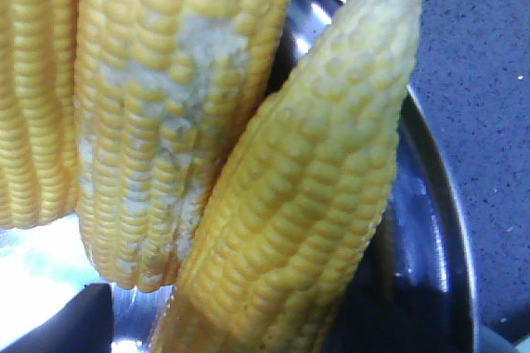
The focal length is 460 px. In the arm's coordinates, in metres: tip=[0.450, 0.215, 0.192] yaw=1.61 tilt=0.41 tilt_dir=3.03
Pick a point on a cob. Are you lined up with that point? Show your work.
Cob: at (298, 202)
Spot straight below the gripper: (233, 318)
Error right in the picture: about 0.010 m
Error up in the picture: about 0.029 m
Picture right, in the arm's axes = (cos(yaw), sin(yaw)) = (cos(1.61), sin(1.61)) = (-0.039, 0.999)
Picture up, in the arm's axes = (-sin(yaw), cos(yaw)) = (-0.999, -0.039)
Move = error right * picture right + error up * picture up = 0.010 * (-0.039, 0.999) + 0.029 * (-0.999, -0.039) = (-0.029, 0.009) m
New position = tip + move = (0.450, 0.215) + (-0.029, 0.009) = (0.421, 0.224) m
Length of the move = sqrt((-0.029)^2 + 0.009^2) = 0.030 m
Lined up (within 0.02 m)? 0.030 >= 0.02, so no
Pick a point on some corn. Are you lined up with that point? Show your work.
Corn: at (174, 69)
Spot straight below the gripper: (233, 318)
Error right in the picture: about -0.016 m
Error up in the picture: about 0.058 m
Picture right, in the arm's axes = (cos(yaw), sin(yaw)) = (cos(1.61), sin(1.61)) = (-0.039, 0.999)
Picture up, in the arm's axes = (-sin(yaw), cos(yaw)) = (-0.999, -0.039)
Move = error right * picture right + error up * picture up = -0.016 * (-0.039, 0.999) + 0.058 * (-0.999, -0.039) = (-0.057, -0.018) m
New position = tip + move = (0.450, 0.215) + (-0.057, -0.018) = (0.393, 0.197) m
Length of the move = sqrt((-0.057)^2 + (-0.018)^2) = 0.060 m
Lined up (within 0.02 m)? 0.060 >= 0.02, so no
